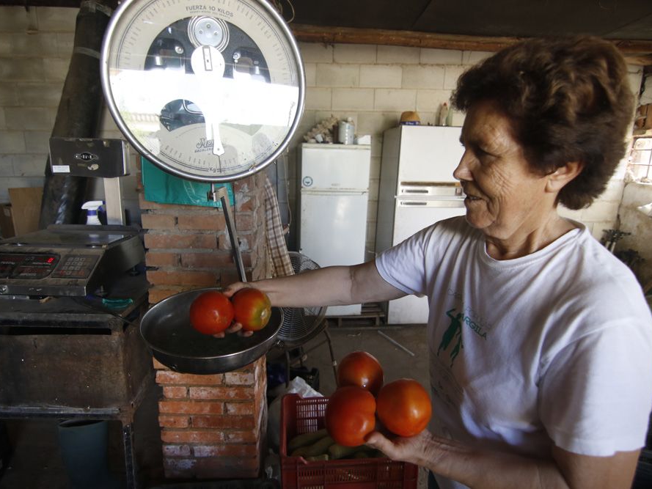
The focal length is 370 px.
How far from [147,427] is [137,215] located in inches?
73.4

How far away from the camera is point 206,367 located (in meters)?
0.63

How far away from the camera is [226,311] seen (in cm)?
74

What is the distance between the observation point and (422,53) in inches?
135

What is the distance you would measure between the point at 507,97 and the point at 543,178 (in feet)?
0.55

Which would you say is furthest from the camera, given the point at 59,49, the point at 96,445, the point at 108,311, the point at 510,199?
the point at 59,49

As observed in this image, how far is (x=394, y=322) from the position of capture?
11.5 feet

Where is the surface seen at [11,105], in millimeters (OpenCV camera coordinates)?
(-2625, -1157, 2946)

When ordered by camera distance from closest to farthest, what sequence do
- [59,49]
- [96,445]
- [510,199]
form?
[510,199]
[96,445]
[59,49]

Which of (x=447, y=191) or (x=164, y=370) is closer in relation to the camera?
(x=164, y=370)

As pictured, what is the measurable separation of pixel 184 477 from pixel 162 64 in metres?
1.57

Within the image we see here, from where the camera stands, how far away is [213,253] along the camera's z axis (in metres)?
1.30

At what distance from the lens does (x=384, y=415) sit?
2.35ft

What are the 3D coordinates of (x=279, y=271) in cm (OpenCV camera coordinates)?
(-26, 15, 202)

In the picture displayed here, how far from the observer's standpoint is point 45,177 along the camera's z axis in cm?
217

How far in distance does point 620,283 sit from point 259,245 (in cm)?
115

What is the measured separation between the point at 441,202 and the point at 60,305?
2855mm

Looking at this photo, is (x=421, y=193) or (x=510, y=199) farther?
(x=421, y=193)

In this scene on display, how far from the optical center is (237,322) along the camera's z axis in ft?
2.52

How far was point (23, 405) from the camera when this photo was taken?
49.0 inches

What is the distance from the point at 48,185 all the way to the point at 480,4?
308 cm

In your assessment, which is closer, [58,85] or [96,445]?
[96,445]

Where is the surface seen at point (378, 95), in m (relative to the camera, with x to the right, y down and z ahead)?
(0.49, -1.40, 3.47)
